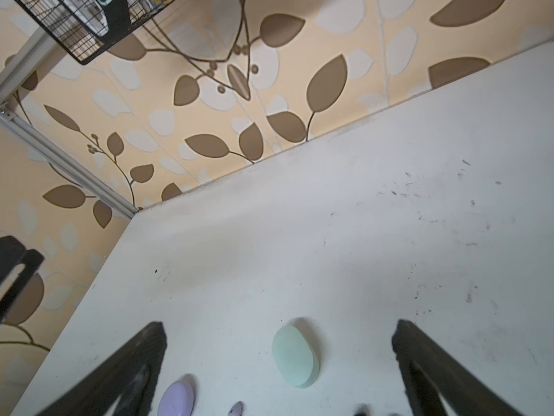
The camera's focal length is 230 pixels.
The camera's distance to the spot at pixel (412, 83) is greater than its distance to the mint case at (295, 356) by 21 cm.
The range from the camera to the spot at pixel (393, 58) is 44 cm.
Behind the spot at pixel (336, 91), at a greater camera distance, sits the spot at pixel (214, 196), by 12 cm.
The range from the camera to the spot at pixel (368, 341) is 25 cm.
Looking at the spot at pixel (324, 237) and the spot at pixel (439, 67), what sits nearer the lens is the spot at pixel (324, 237).
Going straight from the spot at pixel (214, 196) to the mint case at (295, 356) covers 43 cm.
